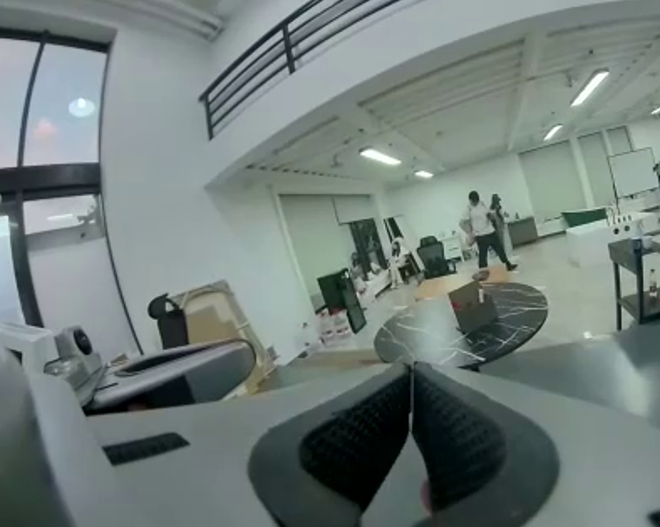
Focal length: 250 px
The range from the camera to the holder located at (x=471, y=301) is 91 cm.
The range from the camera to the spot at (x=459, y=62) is 185 cm.
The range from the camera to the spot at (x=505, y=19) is 102 cm.
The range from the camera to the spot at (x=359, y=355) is 325 cm.
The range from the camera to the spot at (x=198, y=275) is 315 cm.
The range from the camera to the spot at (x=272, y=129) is 243 cm.
